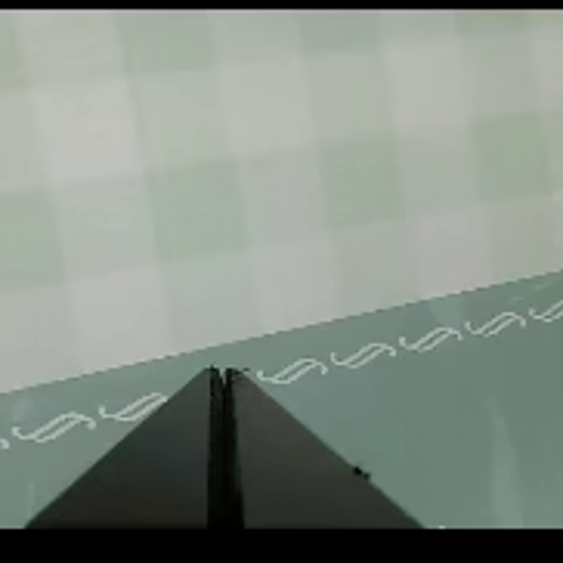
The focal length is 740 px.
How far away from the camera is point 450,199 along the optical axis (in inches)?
14.03

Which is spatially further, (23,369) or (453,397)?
(453,397)

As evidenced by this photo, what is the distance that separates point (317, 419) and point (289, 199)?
10.0 cm

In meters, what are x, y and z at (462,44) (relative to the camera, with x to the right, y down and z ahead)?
(0.085, -0.112, 0.357)

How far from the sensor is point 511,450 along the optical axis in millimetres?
370

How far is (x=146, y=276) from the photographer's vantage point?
31.1 cm

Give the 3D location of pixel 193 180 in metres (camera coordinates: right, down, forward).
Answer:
(-0.038, -0.043, 0.316)

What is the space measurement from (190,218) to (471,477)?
18.4 centimetres

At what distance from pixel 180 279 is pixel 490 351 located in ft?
0.51

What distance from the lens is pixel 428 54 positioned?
35.1cm

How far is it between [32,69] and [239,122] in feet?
0.29

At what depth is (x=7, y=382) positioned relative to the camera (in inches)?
11.55

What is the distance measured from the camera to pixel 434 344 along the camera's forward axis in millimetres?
356

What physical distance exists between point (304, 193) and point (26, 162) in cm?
12.0

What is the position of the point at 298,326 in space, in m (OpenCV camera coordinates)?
(0.008, 0.020, 0.334)

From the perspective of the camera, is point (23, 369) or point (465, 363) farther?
point (465, 363)

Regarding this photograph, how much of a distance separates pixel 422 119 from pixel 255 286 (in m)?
0.11

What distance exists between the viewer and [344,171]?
339 mm

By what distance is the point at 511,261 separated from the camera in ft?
1.21

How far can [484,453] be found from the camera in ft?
1.20
